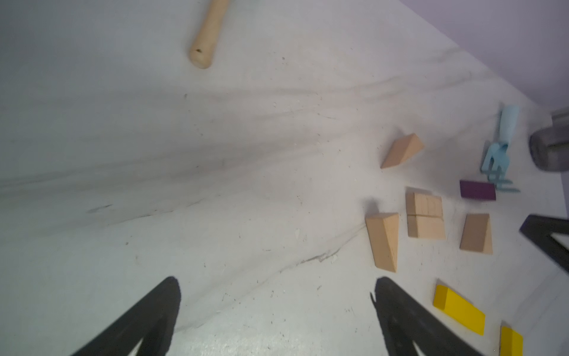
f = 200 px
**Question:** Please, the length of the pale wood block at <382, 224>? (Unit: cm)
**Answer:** The length of the pale wood block at <382, 224> is about 6.4 cm.

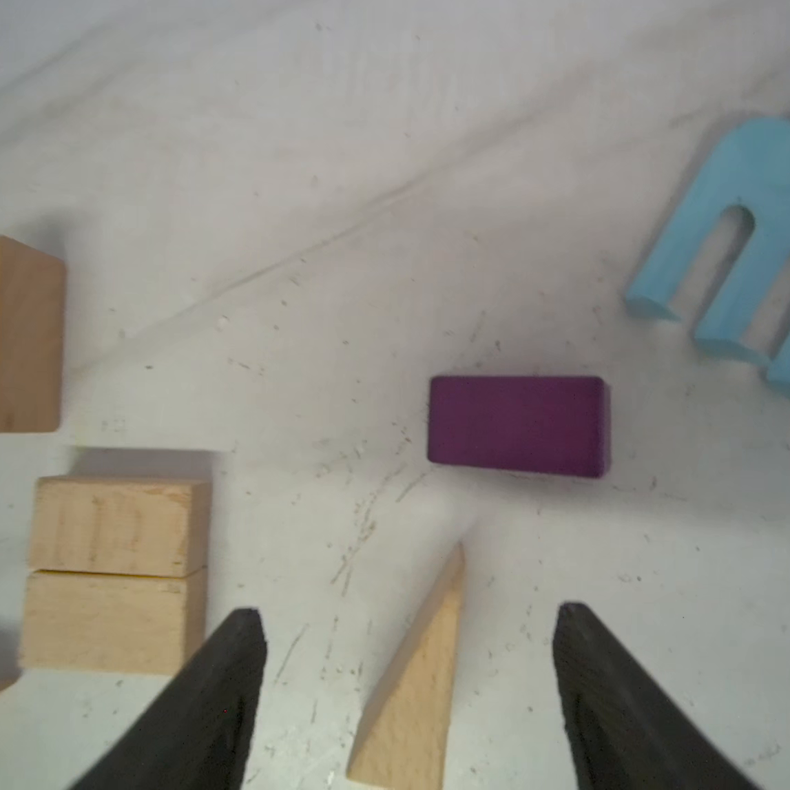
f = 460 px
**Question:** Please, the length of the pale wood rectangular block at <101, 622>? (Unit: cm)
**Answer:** The length of the pale wood rectangular block at <101, 622> is about 6.3 cm.

